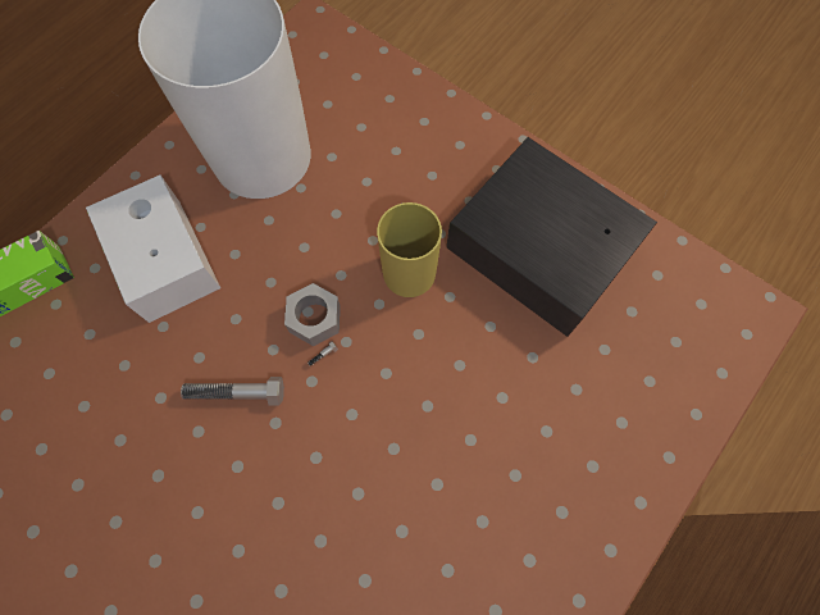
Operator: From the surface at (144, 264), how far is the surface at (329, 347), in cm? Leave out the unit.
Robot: 15
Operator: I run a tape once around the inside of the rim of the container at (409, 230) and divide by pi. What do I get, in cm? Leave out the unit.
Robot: 4
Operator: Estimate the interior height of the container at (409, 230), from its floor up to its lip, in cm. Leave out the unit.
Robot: 7
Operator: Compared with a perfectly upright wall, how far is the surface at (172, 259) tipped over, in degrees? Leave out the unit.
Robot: 90
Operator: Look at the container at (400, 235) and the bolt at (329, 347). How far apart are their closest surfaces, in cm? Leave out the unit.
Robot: 6
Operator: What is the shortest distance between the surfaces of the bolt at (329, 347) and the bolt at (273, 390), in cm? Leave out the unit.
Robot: 2
